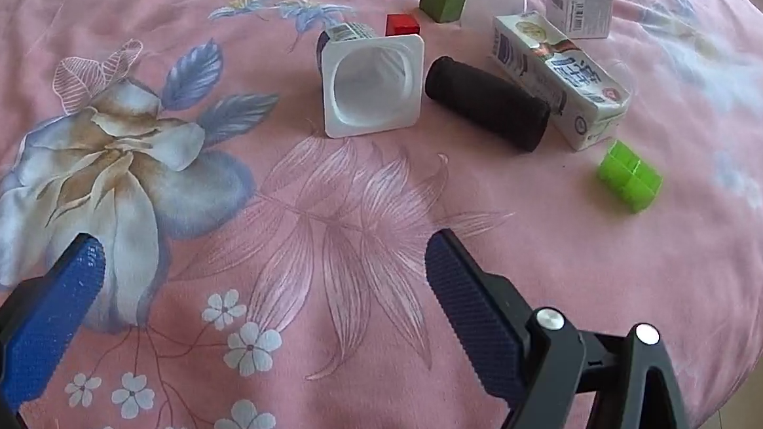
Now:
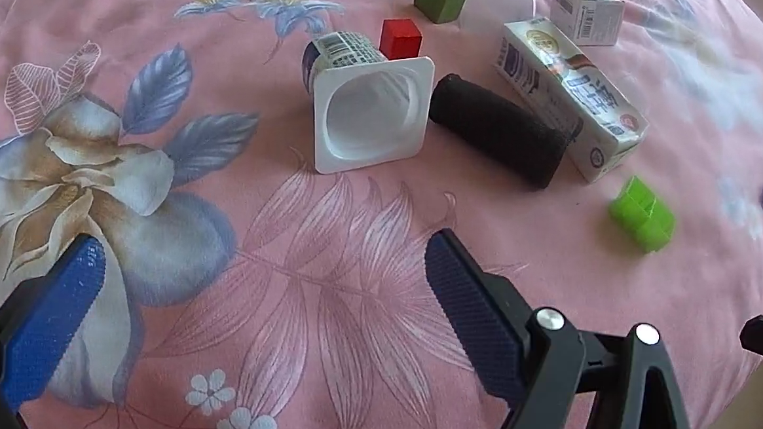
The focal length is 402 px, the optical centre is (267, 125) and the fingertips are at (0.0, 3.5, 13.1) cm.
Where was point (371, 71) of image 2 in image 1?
[369, 45]
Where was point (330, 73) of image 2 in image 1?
[333, 46]
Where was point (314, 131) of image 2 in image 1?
[323, 98]
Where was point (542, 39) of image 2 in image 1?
[531, 29]
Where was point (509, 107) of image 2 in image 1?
[494, 81]
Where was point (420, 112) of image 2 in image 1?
[415, 85]
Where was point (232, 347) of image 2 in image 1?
[246, 270]
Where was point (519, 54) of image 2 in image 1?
[509, 41]
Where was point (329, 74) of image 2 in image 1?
[333, 47]
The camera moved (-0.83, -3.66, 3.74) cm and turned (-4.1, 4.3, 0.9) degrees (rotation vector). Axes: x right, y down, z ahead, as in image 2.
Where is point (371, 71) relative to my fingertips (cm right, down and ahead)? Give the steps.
Same point in image 1: (369, 45)
Lens distortion: small
Without the rotation = (369, 45) rotated by (4.1, -4.3, -0.9) degrees = (337, 15)
Disparity in y = 15 − 71 = -56 px
Pixels from centre = 15 − 125 = -110 px
Depth = (focal length × move down − pixels from centre × move ahead) ÷ disparity = (402 × (-3.66) − (-110) × 3.74) ÷ (-56) = (-1471.32 − (-411.4)) ÷ (-56) = -1059.92 ÷ (-56) = 18.9 cm
Right of the camera = (x − centre x) × depth ÷ focal length = (371 − 267) × 18.9 ÷ 402 = 4.9 cm
Down from the camera = (y − centre y) × depth ÷ focal length = (71 − 125) × 18.9 ÷ 402 = -2.5 cm
Offset = (right, down, depth) − fingertips = (4.9, -2.5, 18.9) − (0.0, 3.5, 13.1) = (4.9, -6.0, 5.8) cm
Between the fingers? no
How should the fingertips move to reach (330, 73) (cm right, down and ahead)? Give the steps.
Same point in image 1: (333, 46)
Lens distortion: small
Without the rotation = (333, 46) rotated by (4.1, -4.3, -0.9) degrees = (302, 16)
Disparity in y = 16 − 73 = -57 px
Pixels from centre = 16 − 125 = -109 px
Depth = (focal length × move down − pixels from centre × move ahead) ÷ disparity = (402 × (-3.66) − (-109) × 3.74) ÷ (-57) = (-1471.32 − (-407.66)) ÷ (-57) = -1063.66 ÷ (-57) = 18.7 cm
Right of the camera = (x − centre x) × depth ÷ focal length = (330 − 267) × 18.7 ÷ 402 = 2.9 cm
Down from the camera = (y − centre y) × depth ÷ focal length = (73 − 125) × 18.7 ÷ 402 = -2.4 cm
Offset = (right, down, depth) − fingertips = (2.9, -2.4, 18.7) − (0.0, 3.5, 13.1) = (2.9, -5.9, 5.6) cm
Between the fingers? no
